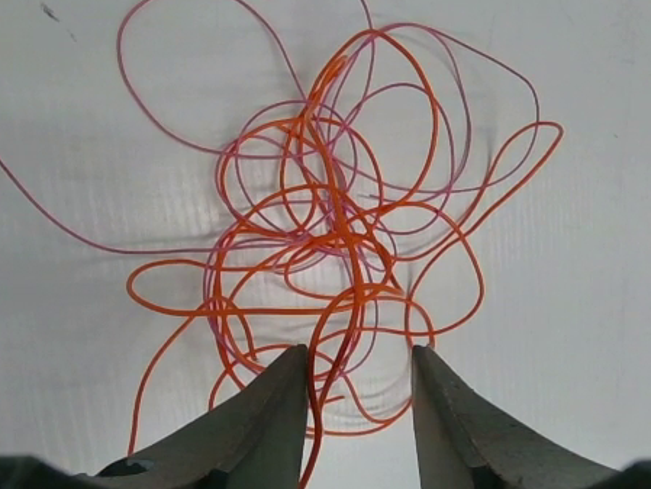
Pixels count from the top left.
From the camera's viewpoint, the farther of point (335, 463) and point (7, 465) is point (335, 463).
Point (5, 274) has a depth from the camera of 231 mm.
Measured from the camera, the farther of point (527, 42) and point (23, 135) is point (527, 42).
